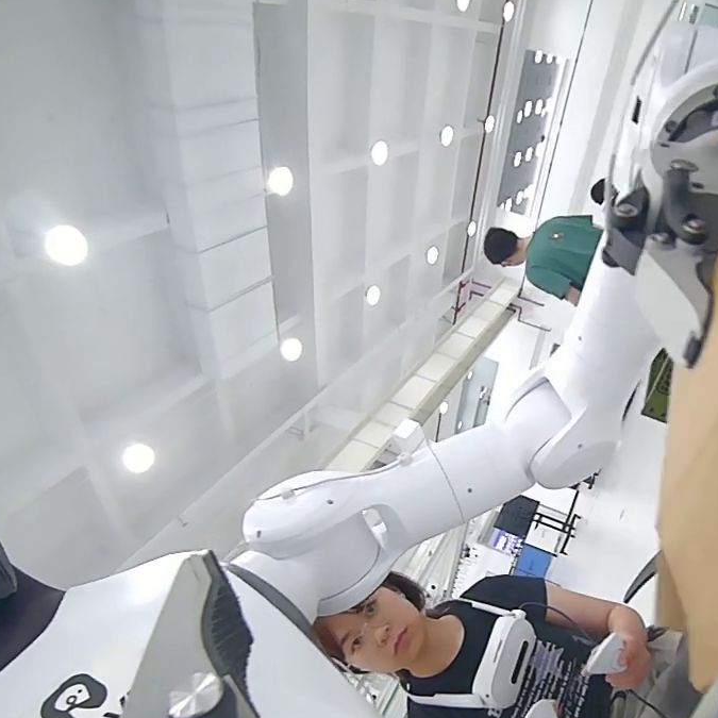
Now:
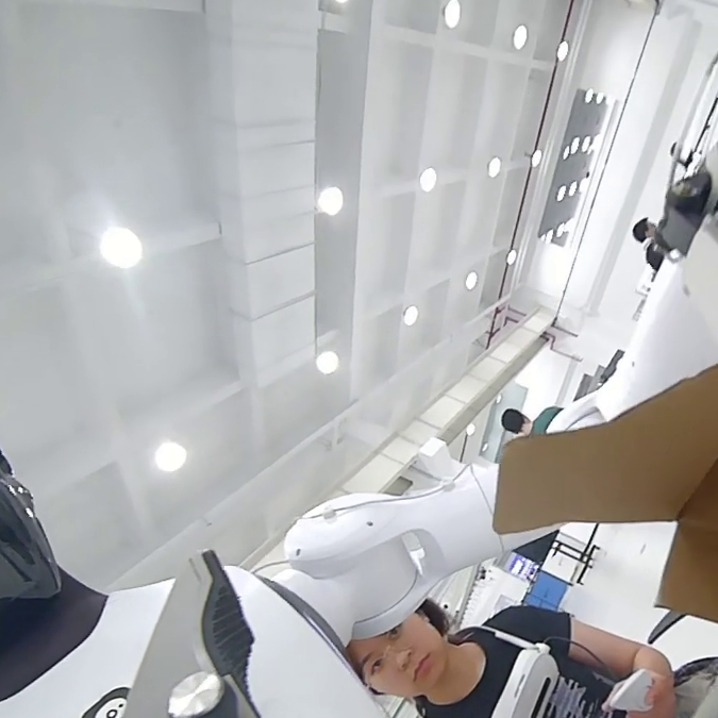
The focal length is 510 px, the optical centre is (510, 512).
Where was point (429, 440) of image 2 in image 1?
[402, 422]
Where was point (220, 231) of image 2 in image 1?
[168, 220]
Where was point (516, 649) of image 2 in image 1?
[493, 617]
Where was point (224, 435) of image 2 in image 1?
[192, 432]
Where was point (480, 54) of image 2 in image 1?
[423, 19]
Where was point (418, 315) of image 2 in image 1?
[381, 294]
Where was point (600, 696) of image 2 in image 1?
[578, 656]
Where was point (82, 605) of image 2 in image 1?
[40, 602]
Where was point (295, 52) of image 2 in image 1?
[230, 28]
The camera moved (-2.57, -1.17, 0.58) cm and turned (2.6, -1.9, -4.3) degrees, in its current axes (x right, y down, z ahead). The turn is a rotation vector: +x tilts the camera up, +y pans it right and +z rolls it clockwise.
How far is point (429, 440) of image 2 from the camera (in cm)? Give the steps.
Match in image 1: (402, 422)
Lens distortion: small
Corrected for the turn = (402, 422) rotated by (-2.6, 1.9, 4.3) degrees = (426, 439)
Disparity in x = 426 − 429 = -3 px, too small to triangulate
Estimated depth ≈ 574.1 cm
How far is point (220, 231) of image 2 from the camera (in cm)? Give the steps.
Match in image 1: (168, 220)
Lens distortion: too large to triangulate
Estimated depth ≈ 363.5 cm
